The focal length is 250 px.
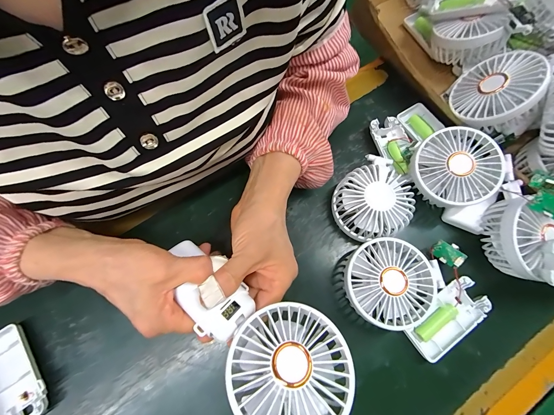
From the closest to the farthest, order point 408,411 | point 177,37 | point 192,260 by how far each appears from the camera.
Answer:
point 177,37
point 192,260
point 408,411

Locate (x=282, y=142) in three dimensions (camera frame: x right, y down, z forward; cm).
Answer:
(0.5, -6.4, 25.0)

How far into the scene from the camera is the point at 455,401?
253mm

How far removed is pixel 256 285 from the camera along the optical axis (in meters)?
0.229

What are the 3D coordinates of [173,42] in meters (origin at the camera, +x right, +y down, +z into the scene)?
(-0.064, -0.103, 0.159)

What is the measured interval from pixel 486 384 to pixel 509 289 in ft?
0.343

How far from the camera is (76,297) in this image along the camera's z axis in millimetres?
282

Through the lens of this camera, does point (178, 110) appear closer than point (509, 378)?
Yes

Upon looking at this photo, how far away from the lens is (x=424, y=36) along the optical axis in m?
0.385

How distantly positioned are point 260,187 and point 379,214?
0.131 m

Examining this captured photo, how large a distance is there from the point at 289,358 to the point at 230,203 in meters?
0.196

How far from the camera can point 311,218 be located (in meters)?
0.314

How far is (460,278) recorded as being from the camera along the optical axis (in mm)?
279

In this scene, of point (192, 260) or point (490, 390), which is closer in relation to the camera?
point (192, 260)

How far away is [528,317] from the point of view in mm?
283

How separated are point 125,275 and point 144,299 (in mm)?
22

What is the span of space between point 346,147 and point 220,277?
24.5 cm

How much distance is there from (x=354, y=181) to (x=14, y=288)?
313 mm

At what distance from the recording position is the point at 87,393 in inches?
10.17

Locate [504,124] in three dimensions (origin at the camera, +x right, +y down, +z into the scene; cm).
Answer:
(26.2, -9.6, 28.9)

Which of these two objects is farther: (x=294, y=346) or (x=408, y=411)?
(x=408, y=411)

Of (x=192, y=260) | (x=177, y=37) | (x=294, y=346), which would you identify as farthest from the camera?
(x=192, y=260)

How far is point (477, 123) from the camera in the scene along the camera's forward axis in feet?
0.960
